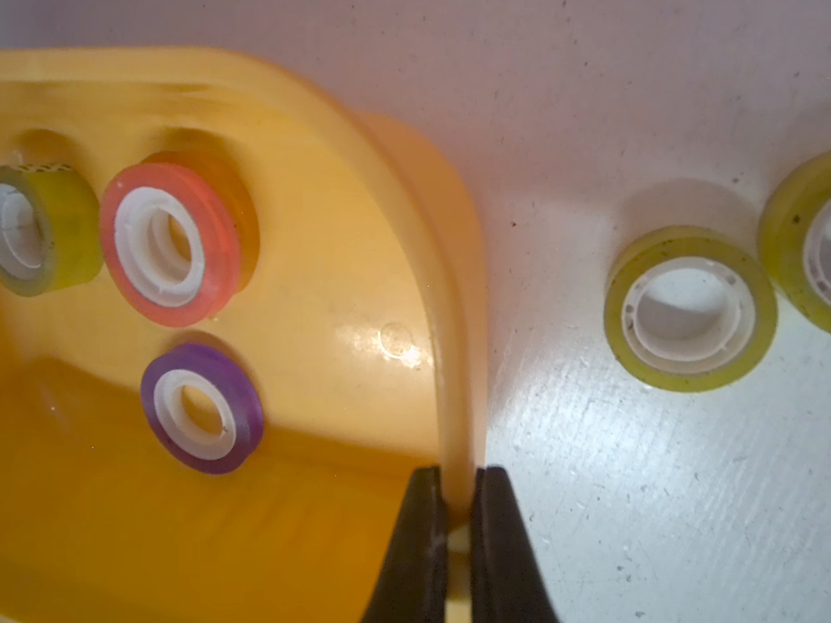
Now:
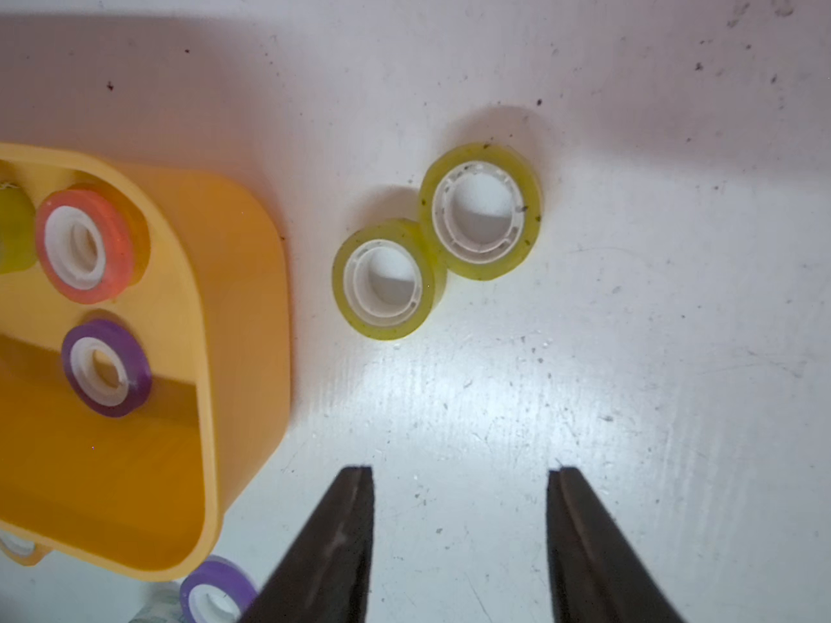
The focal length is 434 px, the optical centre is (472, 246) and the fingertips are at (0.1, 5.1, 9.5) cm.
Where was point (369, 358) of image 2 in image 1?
[599, 395]
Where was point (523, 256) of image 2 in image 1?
out of view
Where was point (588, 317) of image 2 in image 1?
out of view
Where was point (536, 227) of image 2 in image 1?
out of view
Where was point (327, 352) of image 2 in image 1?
[542, 375]
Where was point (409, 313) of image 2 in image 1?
[714, 362]
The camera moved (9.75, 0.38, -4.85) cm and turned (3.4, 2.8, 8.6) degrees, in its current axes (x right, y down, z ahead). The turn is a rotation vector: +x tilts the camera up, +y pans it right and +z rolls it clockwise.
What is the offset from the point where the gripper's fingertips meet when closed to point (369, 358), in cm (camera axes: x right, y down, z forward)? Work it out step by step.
In image 1: (599, 395)
Lens distortion: small
With the camera's turn undone = (599, 395) rotated by (-3.4, -2.8, -8.6) degrees = (602, 403)
Shift in x = 602 - 369 = 233 px
Pixels from centre = 602 - 472 = 130 px
Depth = (focal length * move right - pixels from centre * move ahead) / shift = (434 * 9.75 - 130 * (-4.85)) / 233 = (4231.5 - (-630.5)) / 233 = 4862 / 233 = 20.9 cm
Right of the camera ~ -5.0 cm
Down from the camera ~ 5.0 cm
From the fingertips = (right, down, depth) - fingertips = (-5.0, 5.0, 20.9) - (0.1, 5.1, 9.5) = (-5.1, -0.1, 11.4) cm
Is that point where the fingertips would close? no
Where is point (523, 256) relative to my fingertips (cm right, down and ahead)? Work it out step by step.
In image 1: out of view, so can't triangulate
Estimated depth ~ 16.4 cm
Right of the camera = (x - centre x) * depth / focal length = (523 - 472) * 16.4 / 434 = 1.9 cm
Down from the camera = (y - centre y) * depth / focal length = (256 - 246) * 16.4 / 434 = 0.4 cm
From the fingertips = (right, down, depth) - fingertips = (1.9, 0.4, 16.4) - (0.1, 5.1, 9.5) = (1.8, -4.7, 6.9) cm
Is that point where the fingertips would close? no
